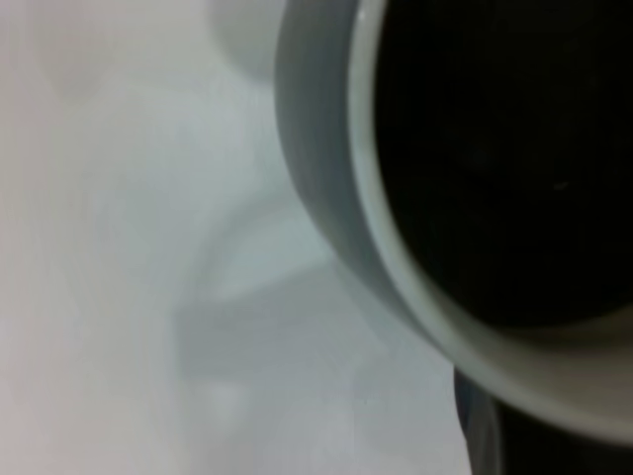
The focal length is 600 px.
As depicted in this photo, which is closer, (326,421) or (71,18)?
(71,18)

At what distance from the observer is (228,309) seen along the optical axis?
0.177 metres

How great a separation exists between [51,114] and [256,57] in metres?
0.055

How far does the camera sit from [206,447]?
18.8 cm

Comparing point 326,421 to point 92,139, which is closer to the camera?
point 92,139

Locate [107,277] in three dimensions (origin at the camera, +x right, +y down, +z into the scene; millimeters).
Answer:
(-57, 10, 170)

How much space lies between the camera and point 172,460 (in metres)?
0.188

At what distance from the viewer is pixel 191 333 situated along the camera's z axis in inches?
7.00

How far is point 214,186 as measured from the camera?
0.168m

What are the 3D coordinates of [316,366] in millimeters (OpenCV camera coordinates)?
(2, 38, 186)

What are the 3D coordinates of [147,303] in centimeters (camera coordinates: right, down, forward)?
(-4.7, 1.8, 17.4)

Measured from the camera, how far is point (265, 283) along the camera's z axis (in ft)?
0.580

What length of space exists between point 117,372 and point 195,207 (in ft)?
0.180

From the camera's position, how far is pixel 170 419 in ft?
0.603

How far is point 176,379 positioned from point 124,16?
10.2cm

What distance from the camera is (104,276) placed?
17.0cm

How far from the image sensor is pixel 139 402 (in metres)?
0.181

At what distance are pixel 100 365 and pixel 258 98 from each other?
9.0 centimetres

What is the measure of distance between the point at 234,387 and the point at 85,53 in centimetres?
10.3

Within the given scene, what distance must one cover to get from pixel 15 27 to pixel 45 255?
0.195 feet
